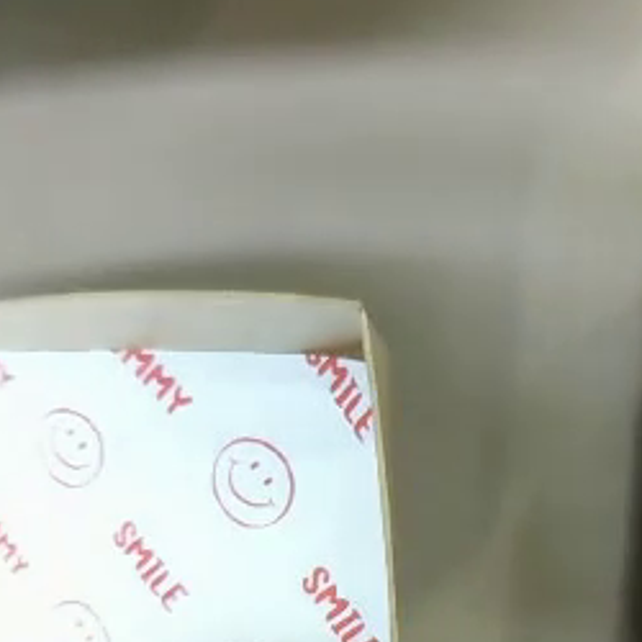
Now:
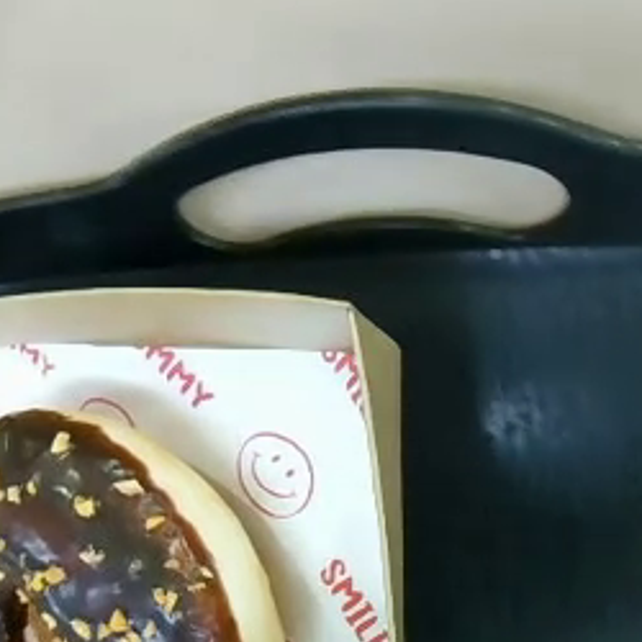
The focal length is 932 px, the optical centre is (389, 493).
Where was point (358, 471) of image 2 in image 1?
moved
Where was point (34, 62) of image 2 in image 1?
out of view
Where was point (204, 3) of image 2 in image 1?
out of view
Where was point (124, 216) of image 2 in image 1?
out of view
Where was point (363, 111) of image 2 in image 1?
out of view
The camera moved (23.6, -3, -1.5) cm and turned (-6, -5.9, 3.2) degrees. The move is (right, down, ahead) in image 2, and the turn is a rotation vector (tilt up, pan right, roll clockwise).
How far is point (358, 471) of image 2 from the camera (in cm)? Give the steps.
In image 1: it moved, so can't triangulate
Depth ≈ 15.2 cm
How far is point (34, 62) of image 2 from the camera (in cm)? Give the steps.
In image 1: out of view, so can't triangulate
Depth ≈ 20.7 cm
